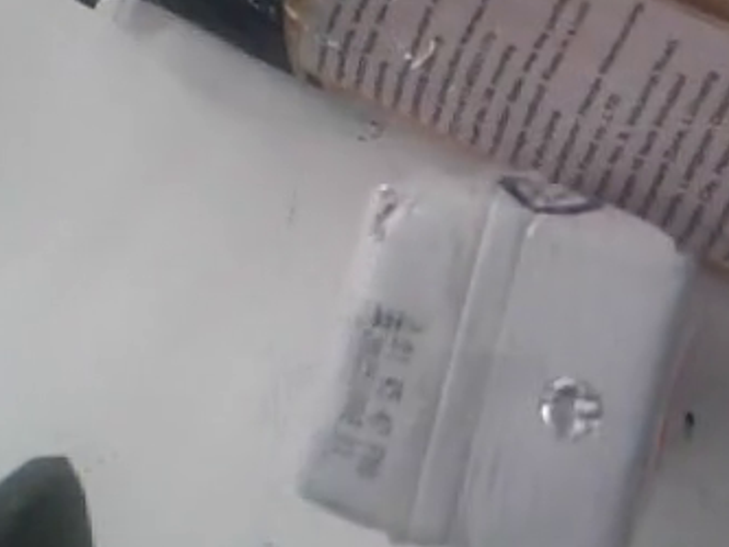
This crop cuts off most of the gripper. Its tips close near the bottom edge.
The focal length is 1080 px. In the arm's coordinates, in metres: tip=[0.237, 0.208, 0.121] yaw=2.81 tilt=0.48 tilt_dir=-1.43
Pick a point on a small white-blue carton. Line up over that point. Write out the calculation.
Small white-blue carton: at (498, 386)
Spot straight below the gripper: (437, 524)
Error right in the image ≈ 0.007 m
Error up in the image ≈ 0.017 m
Image right, in the arm's axes = (cos(yaw), sin(yaw)) = (cos(2.81), sin(2.81)) = (-0.946, 0.326)
Image up, in the arm's axes = (-sin(yaw), cos(yaw)) = (-0.326, -0.946)
Move = error right × image right + error up × image up = 0.007 × (-0.946, 0.326) + 0.017 × (-0.326, -0.946) = (-0.012, -0.014) m
Goal = tip + move = (0.237, 0.208) + (-0.012, -0.014) = (0.225, 0.194) m
Distance to move = √((-0.012)² + (-0.014)²) = 0.018 m
Lined up before the move (within 0.02 m)? 0.018 < 0.02, so yes
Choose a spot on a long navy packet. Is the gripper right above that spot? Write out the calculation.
Long navy packet: at (692, 95)
Spot straight below the gripper: (437, 524)
Error right in the image ≈ 0.034 m
Error up in the image ≈ 0.068 m
Image right, in the arm's axes = (cos(yaw), sin(yaw)) = (cos(2.81), sin(2.81)) = (-0.946, 0.326)
Image up, in the arm's axes = (-sin(yaw), cos(yaw)) = (-0.326, -0.946)
Move = error right × image right + error up × image up = 0.034 × (-0.946, 0.326) + 0.068 × (-0.326, -0.946) = (-0.054, -0.053) m
Goal = tip + move = (0.237, 0.208) + (-0.054, -0.053) = (0.183, 0.155) m
Distance to move = √((-0.054)² + (-0.053)²) = 0.076 m
Lined up (within 0.02 m)? 0.076 ≥ 0.02, so no
